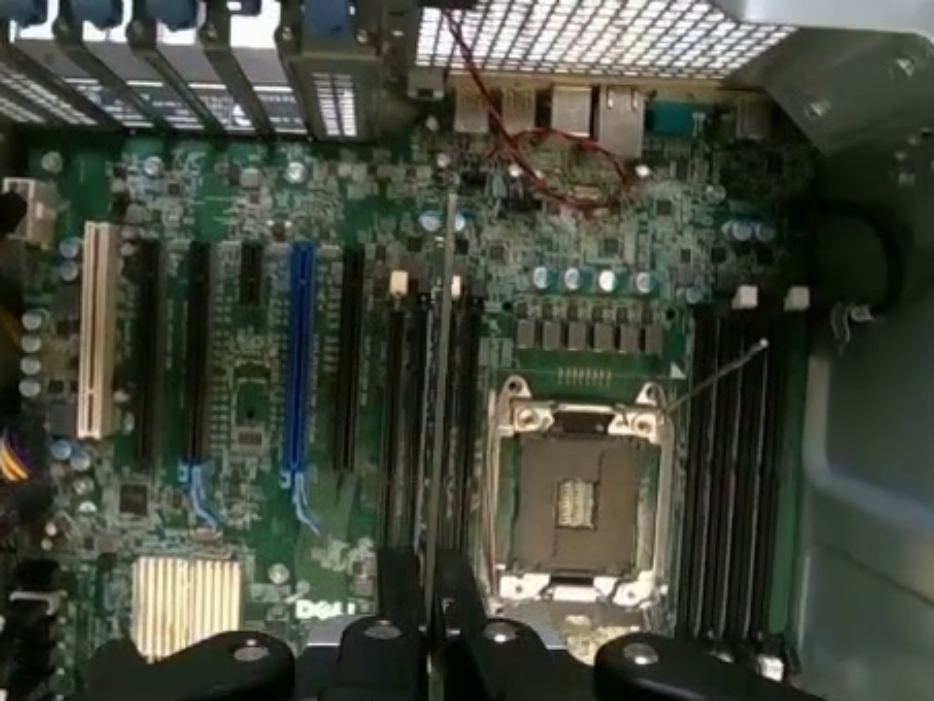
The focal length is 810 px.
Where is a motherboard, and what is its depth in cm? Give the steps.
Location: (308, 355)
Edge pixels: (24, 412), (707, 373)
Span in the image = √((707 − 24)² + (412 − 373)²) = 684 px
Physical span ≈ 28.1 cm
Depth = focal length × physical span / span in the image = 810 × 28.1 / 684 = 33.3 cm
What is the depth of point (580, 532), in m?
0.333
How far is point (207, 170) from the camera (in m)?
0.333
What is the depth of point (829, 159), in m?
0.319
